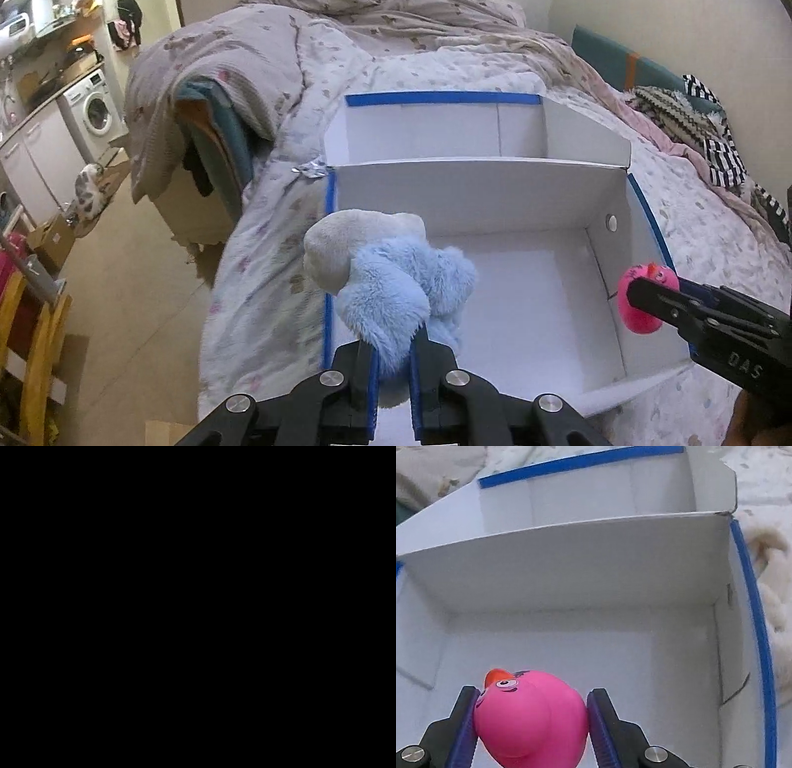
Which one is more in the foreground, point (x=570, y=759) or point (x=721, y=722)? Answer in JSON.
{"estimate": "point (x=570, y=759)"}

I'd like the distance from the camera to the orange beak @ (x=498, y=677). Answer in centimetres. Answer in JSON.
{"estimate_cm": 11}

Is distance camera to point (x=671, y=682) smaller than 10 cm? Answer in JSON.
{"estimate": false}

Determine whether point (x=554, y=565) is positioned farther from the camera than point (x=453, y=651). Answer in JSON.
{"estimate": false}

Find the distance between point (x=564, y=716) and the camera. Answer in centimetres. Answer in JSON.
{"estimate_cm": 10}

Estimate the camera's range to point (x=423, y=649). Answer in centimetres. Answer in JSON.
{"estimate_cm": 31}

